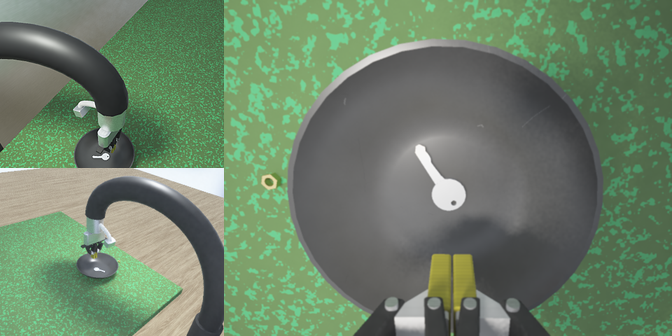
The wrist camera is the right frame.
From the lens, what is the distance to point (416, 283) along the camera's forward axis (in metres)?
0.173

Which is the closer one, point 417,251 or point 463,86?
point 463,86

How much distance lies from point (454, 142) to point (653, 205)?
142 millimetres

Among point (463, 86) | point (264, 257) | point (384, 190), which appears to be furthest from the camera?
point (264, 257)

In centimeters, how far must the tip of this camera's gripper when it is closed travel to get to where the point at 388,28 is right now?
13.7

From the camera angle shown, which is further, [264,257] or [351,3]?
[264,257]

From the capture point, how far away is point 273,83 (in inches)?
6.07

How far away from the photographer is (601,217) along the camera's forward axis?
0.173m

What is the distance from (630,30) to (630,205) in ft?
0.358

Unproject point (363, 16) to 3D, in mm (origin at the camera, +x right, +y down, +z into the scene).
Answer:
(-48, -86, 143)

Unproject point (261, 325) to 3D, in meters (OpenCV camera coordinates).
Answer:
(-0.154, 0.130, 0.207)

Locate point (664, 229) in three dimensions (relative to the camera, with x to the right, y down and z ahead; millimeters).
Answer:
(151, 43, 175)

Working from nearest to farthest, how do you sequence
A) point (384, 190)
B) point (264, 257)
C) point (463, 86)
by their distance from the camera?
1. point (463, 86)
2. point (384, 190)
3. point (264, 257)

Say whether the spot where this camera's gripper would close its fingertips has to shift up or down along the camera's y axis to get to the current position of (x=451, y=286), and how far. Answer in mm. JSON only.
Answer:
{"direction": "down", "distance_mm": 33}

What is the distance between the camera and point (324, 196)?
5.99 inches

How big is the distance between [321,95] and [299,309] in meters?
0.179

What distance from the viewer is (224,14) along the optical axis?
0.144m

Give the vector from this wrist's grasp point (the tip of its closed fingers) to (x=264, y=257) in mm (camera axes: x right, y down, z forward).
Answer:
(-140, 18, 69)

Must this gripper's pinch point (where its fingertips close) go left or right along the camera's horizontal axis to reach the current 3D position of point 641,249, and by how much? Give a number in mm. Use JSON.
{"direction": "right", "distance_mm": 137}

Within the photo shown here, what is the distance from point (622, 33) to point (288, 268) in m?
0.273

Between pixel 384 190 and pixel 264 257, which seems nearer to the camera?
pixel 384 190

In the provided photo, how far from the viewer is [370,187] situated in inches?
6.53

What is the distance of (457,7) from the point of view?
0.461ft

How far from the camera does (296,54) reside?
0.149m

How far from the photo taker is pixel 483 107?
14.5cm

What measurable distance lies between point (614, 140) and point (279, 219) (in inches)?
9.19

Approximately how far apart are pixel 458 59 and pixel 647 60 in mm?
114
